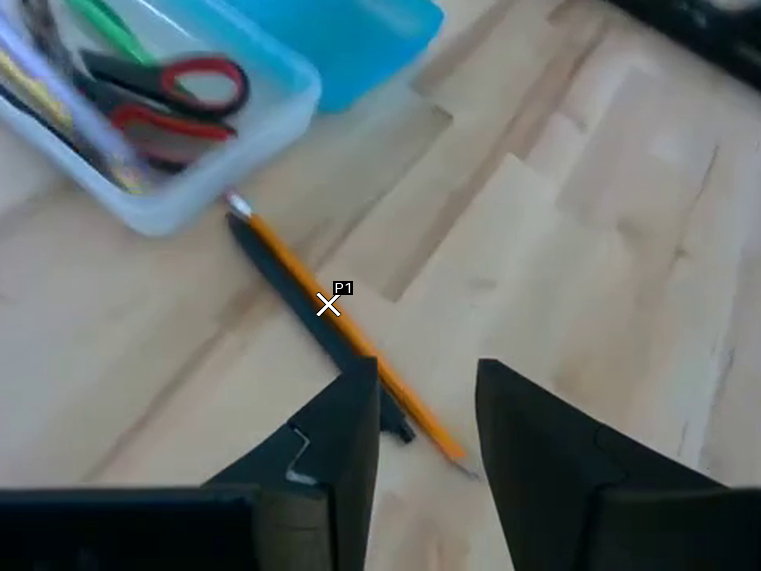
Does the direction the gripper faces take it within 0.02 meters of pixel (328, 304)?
No

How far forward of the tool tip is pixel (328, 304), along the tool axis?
0.147 meters

